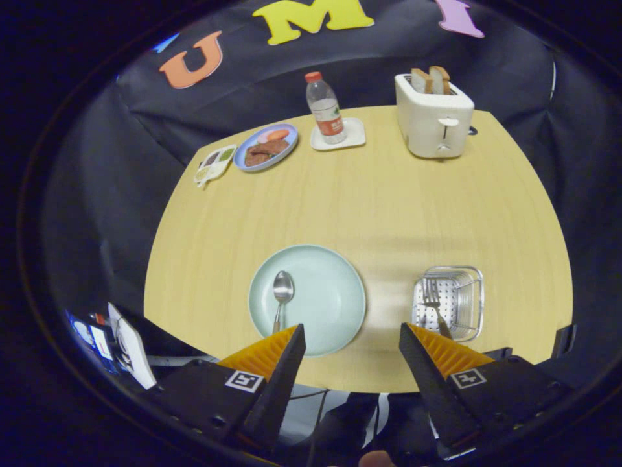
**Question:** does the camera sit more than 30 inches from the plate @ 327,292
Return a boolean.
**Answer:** False

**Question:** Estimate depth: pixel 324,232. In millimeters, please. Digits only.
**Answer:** 375

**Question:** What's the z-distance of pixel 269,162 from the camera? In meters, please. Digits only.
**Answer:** 0.491

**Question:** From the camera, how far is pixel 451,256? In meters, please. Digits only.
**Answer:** 0.277

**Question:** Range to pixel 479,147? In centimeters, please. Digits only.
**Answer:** 34.2

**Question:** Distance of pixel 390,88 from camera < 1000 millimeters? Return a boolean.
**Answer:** True

